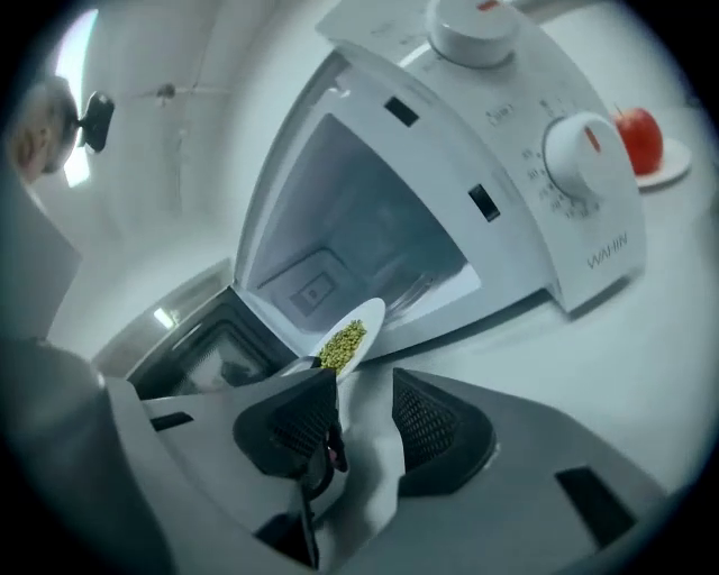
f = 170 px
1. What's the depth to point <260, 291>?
27.9 centimeters
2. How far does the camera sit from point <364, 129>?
9.5 centimeters
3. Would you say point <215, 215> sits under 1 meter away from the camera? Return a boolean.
False
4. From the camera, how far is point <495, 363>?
10.1 centimeters
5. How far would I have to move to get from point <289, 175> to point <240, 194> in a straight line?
196.7 centimeters
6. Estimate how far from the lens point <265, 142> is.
102.1 centimeters
